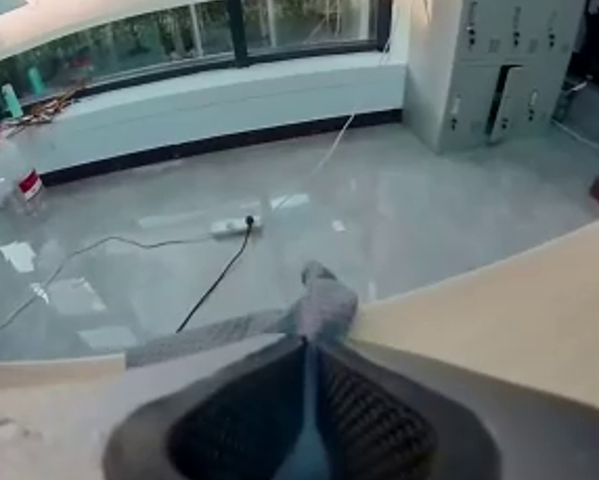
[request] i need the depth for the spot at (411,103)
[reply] 5.4 feet
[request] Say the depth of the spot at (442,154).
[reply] 5.1 feet
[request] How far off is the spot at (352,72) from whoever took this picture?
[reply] 5.2 feet
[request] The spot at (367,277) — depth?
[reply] 3.6 feet
